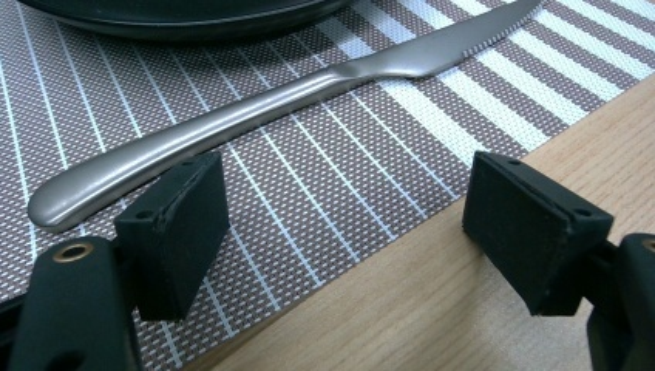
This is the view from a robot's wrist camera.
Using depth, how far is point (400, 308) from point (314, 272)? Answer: 2.5 centimeters.
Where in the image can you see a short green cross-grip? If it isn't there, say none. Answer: none
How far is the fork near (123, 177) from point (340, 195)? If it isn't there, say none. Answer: none
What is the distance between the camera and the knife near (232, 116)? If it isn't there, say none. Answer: 11.9 centimeters.
